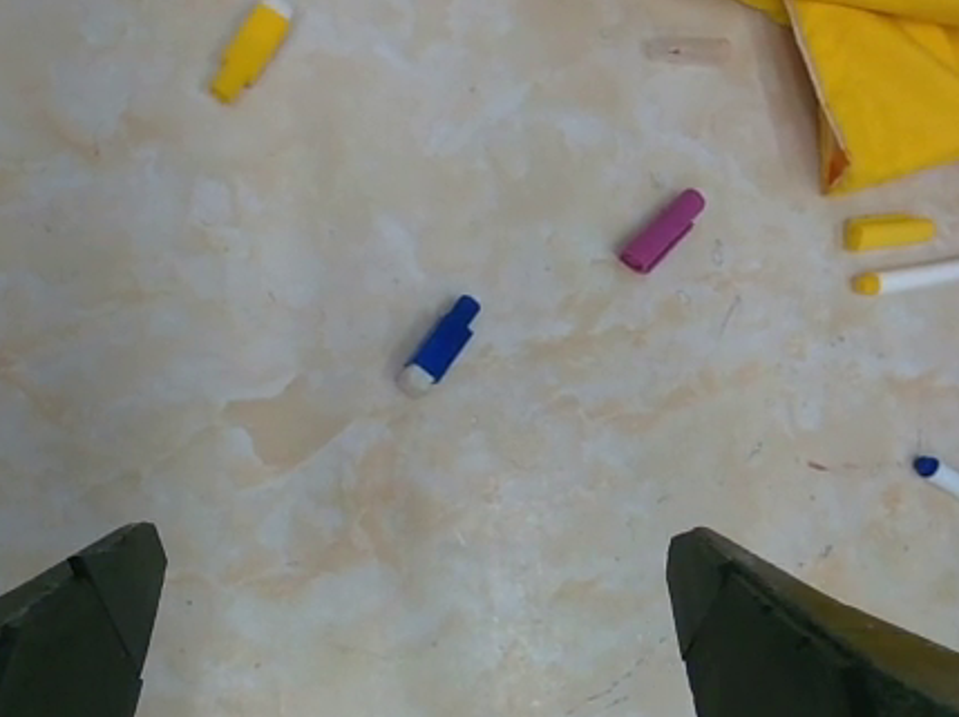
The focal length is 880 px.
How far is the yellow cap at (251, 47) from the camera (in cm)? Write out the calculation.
True size ≈ 4.1 cm
Opposite edges: (217, 99), (283, 0)
Apparent size = √((283 − 217)² + (99 − 0)²) = 119 px
Depth = focal length × true size / apparent size = 880 × 4.1 / 119 = 30.3 cm
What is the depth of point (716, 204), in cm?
35.4
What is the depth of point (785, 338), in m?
0.360
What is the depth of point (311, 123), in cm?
30.8
